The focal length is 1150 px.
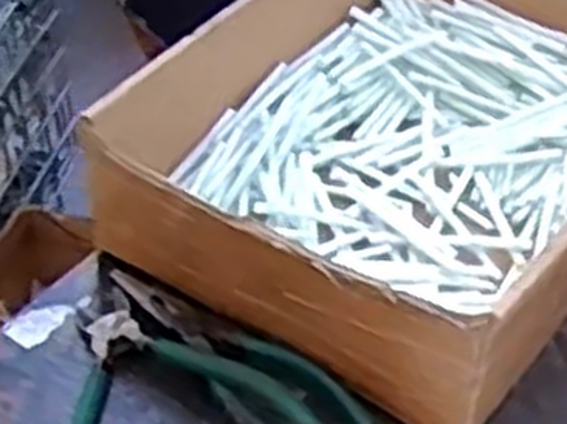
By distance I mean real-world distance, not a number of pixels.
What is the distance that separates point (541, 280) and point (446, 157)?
19.4 centimetres

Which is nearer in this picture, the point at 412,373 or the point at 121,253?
the point at 412,373

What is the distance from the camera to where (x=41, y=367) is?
22.88 inches

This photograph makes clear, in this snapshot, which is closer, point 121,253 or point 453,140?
point 121,253

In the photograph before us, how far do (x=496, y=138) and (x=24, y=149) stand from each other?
727mm

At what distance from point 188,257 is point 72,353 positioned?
0.08m

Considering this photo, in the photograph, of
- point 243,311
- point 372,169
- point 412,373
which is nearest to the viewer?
point 412,373

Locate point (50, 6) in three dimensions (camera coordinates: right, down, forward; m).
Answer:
(-0.259, -0.228, 1.254)

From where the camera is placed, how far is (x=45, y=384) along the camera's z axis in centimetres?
57.1

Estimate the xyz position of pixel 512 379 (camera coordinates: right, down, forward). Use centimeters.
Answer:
(11.2, 8.2, 57.4)

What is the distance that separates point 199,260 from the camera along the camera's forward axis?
2.009 feet

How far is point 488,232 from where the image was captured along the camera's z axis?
25.41 inches

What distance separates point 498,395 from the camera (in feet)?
1.83

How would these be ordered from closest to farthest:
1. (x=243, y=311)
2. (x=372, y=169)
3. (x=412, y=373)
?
(x=412, y=373) → (x=243, y=311) → (x=372, y=169)

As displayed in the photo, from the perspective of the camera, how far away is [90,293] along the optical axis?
0.62 m

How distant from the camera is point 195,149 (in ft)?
2.18

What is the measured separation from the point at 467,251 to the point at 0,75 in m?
0.71

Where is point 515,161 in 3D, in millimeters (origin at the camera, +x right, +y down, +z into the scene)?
(137, -30, 686)

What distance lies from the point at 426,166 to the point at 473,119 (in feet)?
0.20

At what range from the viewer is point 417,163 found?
0.69m

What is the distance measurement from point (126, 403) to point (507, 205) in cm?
25.0

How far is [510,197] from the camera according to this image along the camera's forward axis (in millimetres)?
671

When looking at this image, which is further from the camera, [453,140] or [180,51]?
[453,140]
